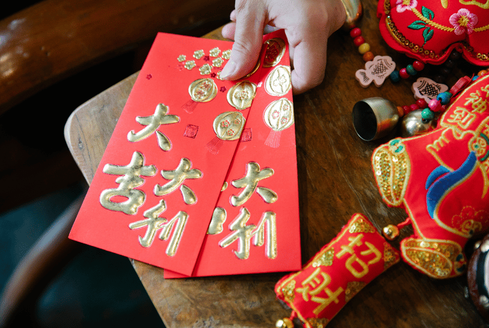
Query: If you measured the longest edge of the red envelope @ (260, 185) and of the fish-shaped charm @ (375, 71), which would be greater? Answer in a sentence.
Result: In reality, between the red envelope @ (260, 185) and the fish-shaped charm @ (375, 71), the bigger object is the red envelope.
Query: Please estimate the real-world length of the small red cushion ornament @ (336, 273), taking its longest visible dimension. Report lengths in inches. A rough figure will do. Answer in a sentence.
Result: A ruler laid along the small red cushion ornament @ (336, 273) would read about 3 in.
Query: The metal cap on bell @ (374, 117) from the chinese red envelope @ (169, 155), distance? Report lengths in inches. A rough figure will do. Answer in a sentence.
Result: The distance of the metal cap on bell @ (374, 117) from the chinese red envelope @ (169, 155) is about 6 in.
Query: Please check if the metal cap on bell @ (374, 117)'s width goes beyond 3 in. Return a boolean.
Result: False
